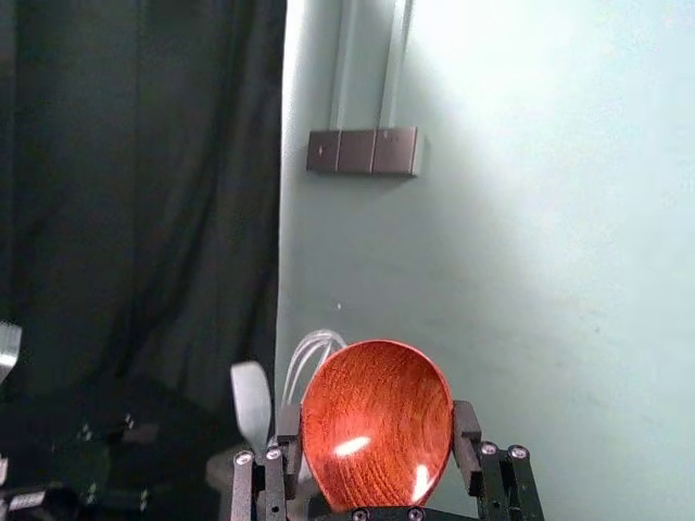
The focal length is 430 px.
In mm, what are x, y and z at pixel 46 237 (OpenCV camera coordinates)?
(-514, -42, 725)

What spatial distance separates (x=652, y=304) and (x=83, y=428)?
0.755 meters

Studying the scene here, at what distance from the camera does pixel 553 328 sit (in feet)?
2.339

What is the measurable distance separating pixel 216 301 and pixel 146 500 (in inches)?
24.41

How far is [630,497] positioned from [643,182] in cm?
48.3

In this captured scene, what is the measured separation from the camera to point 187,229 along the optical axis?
90.7cm

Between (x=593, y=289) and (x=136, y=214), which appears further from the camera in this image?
(x=136, y=214)

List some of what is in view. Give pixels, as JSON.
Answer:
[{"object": "bowl", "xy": [377, 434]}]

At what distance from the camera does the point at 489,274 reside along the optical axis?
0.772 meters

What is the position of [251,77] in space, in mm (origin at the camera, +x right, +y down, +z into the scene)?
(-211, -408, 942)

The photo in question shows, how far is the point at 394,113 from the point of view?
87.6cm

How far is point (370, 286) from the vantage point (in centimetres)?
91.5

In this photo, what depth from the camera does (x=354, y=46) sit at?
3.043 ft

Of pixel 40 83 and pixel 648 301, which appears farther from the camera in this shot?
pixel 40 83

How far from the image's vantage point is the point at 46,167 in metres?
0.707

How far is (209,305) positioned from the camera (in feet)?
3.155

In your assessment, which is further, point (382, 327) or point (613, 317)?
point (382, 327)

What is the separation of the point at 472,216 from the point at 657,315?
32.3 cm
